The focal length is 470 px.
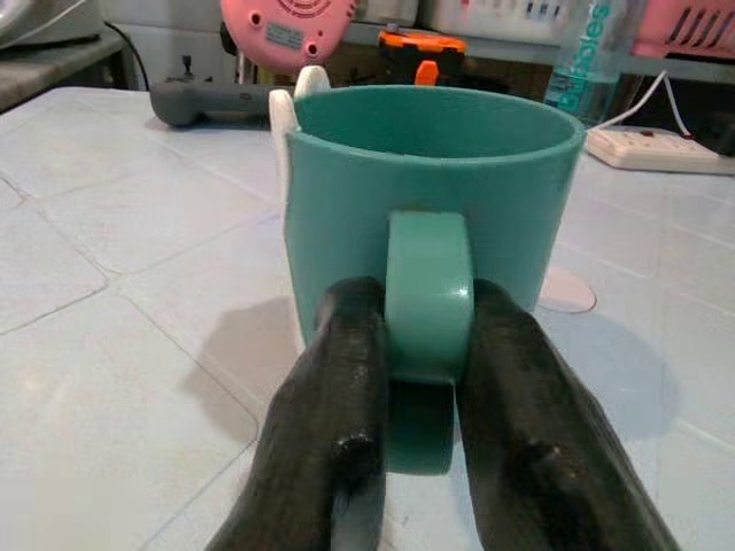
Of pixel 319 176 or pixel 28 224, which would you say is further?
pixel 28 224

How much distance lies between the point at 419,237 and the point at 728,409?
0.182 metres

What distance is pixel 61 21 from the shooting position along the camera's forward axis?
57.3 centimetres

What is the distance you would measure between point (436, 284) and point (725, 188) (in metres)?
0.513

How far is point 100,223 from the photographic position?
0.839 feet

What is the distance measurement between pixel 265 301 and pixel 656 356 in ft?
0.596

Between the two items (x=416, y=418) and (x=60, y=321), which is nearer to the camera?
(x=416, y=418)

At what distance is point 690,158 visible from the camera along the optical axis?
0.475 metres

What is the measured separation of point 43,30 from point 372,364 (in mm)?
685

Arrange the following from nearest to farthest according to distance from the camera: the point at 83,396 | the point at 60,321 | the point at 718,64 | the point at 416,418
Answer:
the point at 416,418 < the point at 83,396 < the point at 60,321 < the point at 718,64

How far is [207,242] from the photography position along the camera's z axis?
250 mm

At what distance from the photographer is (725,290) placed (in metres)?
0.272

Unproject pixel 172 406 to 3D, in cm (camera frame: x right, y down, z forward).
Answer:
(-6.5, 4.6, 15.6)

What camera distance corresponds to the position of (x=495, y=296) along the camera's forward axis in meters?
0.081

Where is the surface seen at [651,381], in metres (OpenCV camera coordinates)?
(0.122, 0.048, 0.198)

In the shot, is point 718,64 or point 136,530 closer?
point 136,530

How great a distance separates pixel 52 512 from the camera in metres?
0.122

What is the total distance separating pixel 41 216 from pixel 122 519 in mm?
200

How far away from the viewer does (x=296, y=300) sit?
0.516 ft

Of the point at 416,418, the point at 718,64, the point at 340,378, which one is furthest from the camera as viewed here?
the point at 718,64

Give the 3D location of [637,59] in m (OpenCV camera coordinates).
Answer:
(0.349, -0.271, 0.591)

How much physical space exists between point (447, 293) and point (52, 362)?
0.519 feet

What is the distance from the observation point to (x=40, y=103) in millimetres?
430
